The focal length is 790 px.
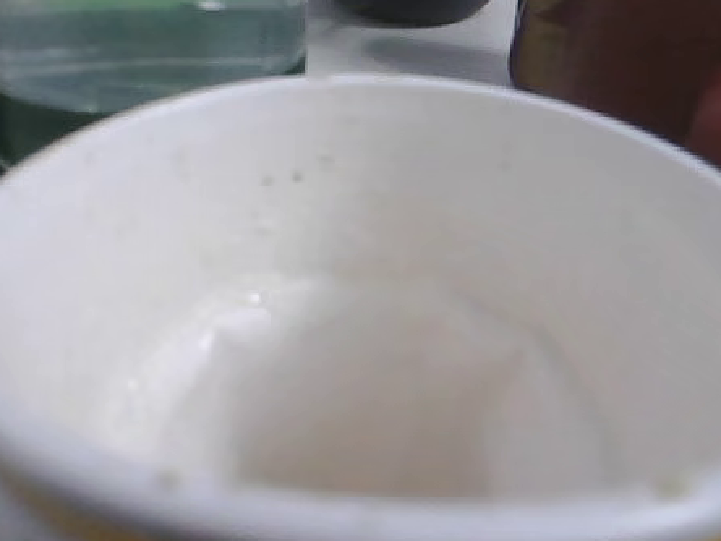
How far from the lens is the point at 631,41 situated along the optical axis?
17.8 centimetres

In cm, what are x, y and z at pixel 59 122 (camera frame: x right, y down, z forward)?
(-4.6, -2.3, 12.0)

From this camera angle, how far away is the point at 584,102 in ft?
0.636

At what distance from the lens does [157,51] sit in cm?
11.7

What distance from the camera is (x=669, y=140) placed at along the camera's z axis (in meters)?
0.175

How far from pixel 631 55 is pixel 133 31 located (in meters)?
0.114

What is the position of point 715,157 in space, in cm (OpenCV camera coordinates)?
(6.5, -2.1, 15.0)

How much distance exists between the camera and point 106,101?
0.386ft

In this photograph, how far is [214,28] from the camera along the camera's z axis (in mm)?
120

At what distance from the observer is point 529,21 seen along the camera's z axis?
0.962 feet

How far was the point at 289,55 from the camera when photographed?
0.132 metres

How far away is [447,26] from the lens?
1.218ft

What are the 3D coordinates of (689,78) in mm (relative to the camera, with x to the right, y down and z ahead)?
(69, -40, 169)
